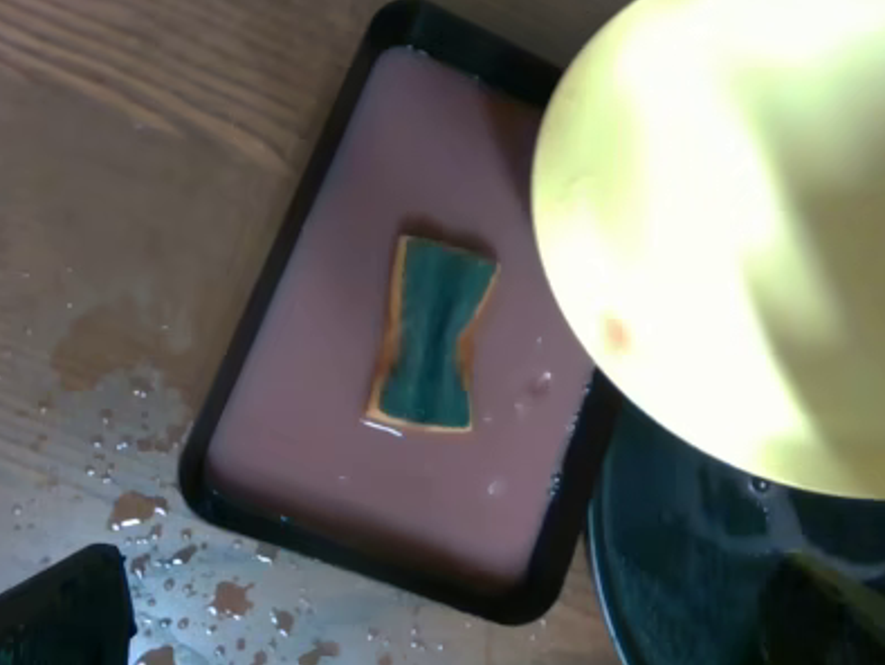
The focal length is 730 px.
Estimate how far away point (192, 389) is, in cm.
35.4
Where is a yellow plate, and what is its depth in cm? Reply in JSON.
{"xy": [850, 140], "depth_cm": 20.1}
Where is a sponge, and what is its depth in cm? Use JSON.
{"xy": [445, 275], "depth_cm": 35.5}
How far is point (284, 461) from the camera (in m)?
0.356
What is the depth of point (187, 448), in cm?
34.5
